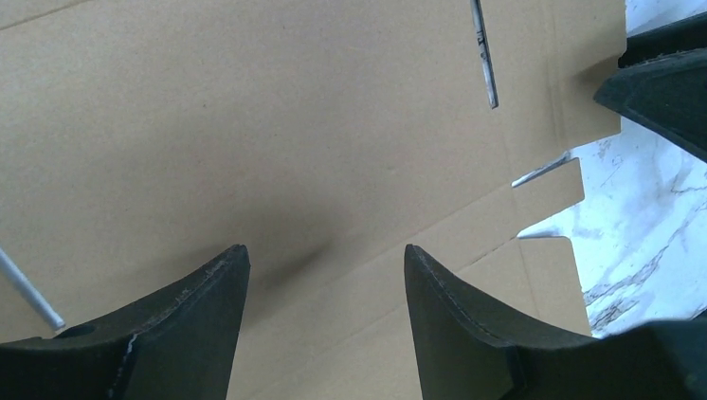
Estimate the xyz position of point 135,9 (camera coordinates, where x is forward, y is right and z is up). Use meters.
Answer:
(0.127, -0.069, 0.060)

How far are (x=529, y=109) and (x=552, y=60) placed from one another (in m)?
0.025

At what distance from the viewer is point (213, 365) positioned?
0.105m

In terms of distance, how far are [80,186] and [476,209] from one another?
0.541 feet

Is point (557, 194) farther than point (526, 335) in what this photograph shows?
Yes

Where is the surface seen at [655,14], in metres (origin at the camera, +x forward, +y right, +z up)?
(0.214, 0.156, 0.096)

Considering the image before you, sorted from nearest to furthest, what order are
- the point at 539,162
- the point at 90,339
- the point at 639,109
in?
the point at 90,339, the point at 639,109, the point at 539,162

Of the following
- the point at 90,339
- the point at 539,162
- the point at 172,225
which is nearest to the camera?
the point at 90,339

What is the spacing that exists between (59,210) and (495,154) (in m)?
0.179

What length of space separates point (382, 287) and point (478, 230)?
5.6 centimetres

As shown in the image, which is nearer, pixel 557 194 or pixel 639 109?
pixel 639 109

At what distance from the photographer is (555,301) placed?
0.239 metres

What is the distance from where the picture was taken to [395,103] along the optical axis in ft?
0.558

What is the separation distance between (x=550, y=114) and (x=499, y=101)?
3.3 cm

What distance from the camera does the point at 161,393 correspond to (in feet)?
0.246

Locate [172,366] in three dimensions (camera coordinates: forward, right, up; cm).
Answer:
(8.0, -3.6, -3.3)

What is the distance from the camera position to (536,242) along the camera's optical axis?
222 millimetres

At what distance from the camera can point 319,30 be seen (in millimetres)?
151

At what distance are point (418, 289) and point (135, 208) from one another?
0.330 ft

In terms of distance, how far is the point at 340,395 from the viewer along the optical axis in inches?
7.81

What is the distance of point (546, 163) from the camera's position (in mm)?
211

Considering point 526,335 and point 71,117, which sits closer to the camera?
point 526,335

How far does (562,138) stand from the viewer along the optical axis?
0.211m
